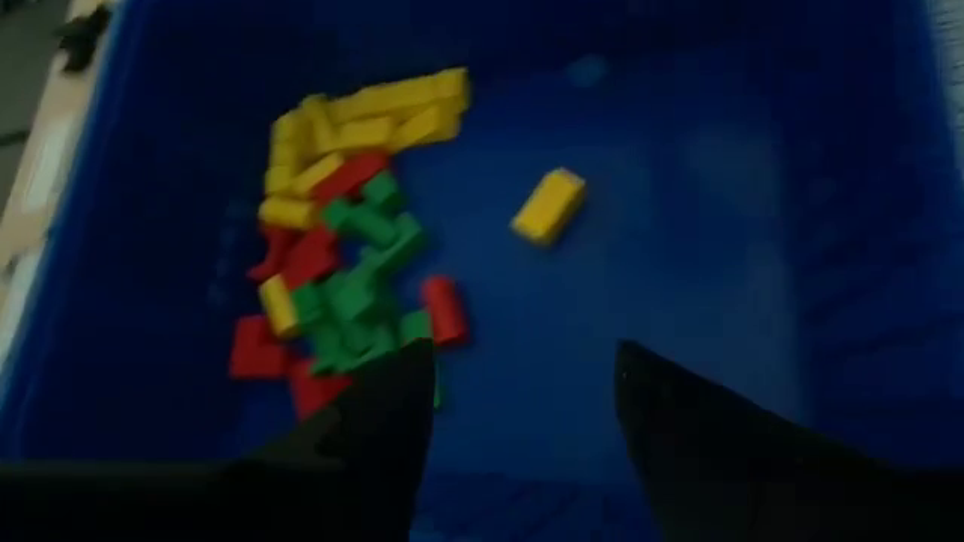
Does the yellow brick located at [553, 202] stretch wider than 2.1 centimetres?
yep
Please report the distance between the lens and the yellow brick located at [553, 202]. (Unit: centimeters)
roughly 43.0 centimetres
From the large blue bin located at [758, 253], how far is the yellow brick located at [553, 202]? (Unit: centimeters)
roughly 17.0 centimetres
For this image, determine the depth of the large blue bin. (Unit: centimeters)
roughly 38.6 centimetres
